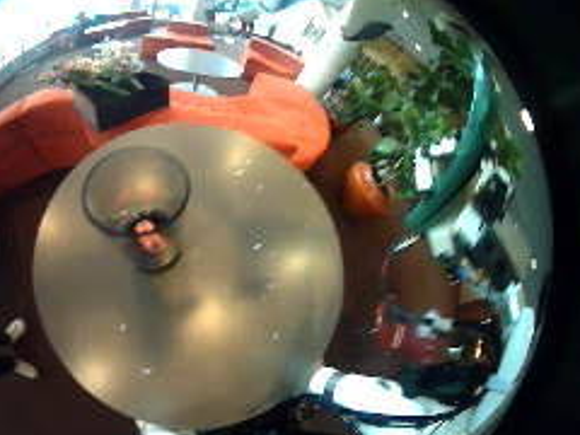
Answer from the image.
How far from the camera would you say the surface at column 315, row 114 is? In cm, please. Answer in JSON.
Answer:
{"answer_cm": 211}
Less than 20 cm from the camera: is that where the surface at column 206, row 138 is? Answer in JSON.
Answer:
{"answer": false}
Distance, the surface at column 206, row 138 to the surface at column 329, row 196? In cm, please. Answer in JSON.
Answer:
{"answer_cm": 176}
